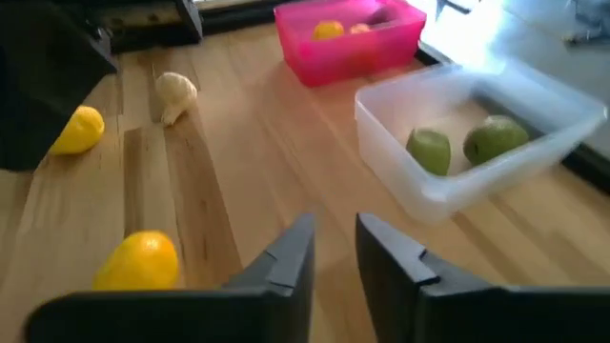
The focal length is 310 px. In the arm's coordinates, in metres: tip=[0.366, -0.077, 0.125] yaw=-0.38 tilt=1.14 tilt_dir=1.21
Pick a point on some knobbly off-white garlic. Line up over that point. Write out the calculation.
Knobbly off-white garlic: pixel (176, 90)
Where the gripper would land: (335, 342)
Offset right in the image: about -0.171 m
Offset up in the image: about 0.258 m
Image right, in the arm's axes = (cos(yaw), sin(yaw)) = (cos(-0.38), sin(-0.38)) = (0.929, -0.371)
Image up, in the arm's axes = (-sin(yaw), cos(yaw)) = (0.371, 0.929)
Move = offset right * image right + offset up * image up = -0.171 * (0.929, -0.371) + 0.258 * (0.371, 0.929) = (-0.063, 0.303) m
Target = tip + move = (0.366, -0.077) + (-0.063, 0.303) = (0.303, 0.226) m
Length of the move = sqrt((-0.063)^2 + 0.303^2) = 0.309 m
Lined up before moving (within 0.02 m)? 0.309 >= 0.02, so no
